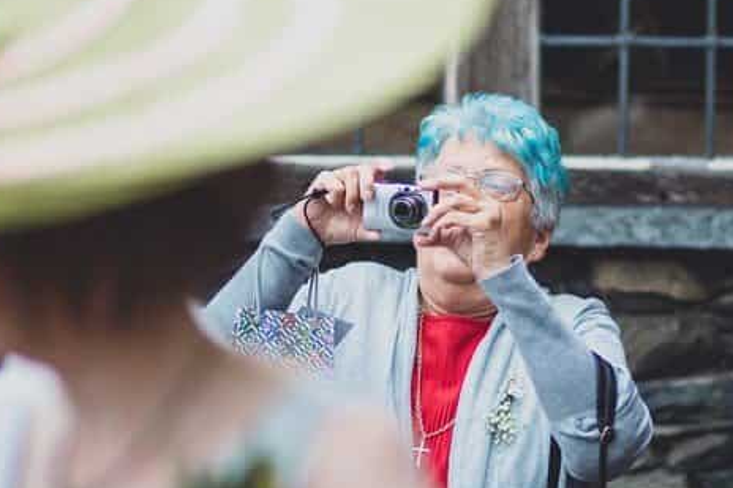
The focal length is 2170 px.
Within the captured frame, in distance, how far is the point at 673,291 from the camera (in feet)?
21.8

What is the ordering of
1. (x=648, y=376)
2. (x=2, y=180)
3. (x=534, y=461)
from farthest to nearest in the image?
(x=648, y=376)
(x=534, y=461)
(x=2, y=180)

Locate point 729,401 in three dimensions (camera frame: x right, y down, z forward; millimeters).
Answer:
(1120, 489, 6673)

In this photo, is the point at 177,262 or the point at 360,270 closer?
the point at 177,262

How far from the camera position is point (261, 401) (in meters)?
1.81

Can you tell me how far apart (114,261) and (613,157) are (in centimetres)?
501

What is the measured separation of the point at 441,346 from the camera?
4081 mm

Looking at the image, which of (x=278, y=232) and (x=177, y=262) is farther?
(x=278, y=232)

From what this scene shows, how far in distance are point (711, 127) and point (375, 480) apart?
523cm

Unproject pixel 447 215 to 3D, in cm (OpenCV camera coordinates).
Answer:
(15, -5, 396)

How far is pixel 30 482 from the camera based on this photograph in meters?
1.96

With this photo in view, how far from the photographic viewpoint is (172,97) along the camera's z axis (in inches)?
68.9

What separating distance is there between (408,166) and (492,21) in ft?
1.76

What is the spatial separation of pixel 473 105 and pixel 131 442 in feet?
7.95

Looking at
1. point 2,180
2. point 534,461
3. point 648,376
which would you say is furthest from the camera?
point 648,376

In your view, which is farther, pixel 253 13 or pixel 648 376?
pixel 648 376

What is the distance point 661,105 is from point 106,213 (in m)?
5.11

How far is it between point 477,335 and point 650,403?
8.64 feet

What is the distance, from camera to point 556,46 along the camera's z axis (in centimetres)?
677

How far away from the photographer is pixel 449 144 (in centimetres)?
413

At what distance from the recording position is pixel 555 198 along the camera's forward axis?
13.6 ft

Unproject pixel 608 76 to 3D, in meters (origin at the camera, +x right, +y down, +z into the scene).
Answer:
(0.76, -0.53, 6.81)

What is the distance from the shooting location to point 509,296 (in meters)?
3.82
